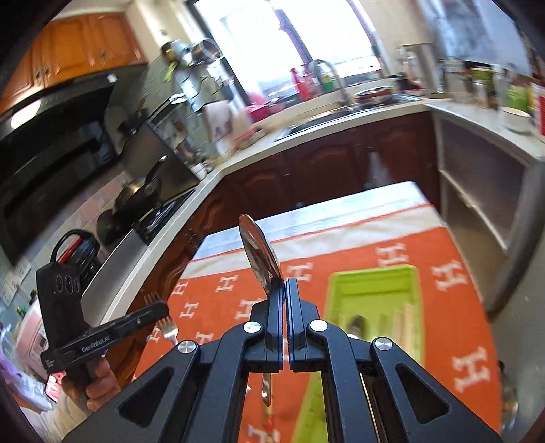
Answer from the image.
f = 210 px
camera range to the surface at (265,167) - 1194 mm
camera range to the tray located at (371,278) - 312 mm
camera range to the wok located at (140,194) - 835 mm
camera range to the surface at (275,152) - 1133 mm
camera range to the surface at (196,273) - 611 mm
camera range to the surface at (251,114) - 1689 mm
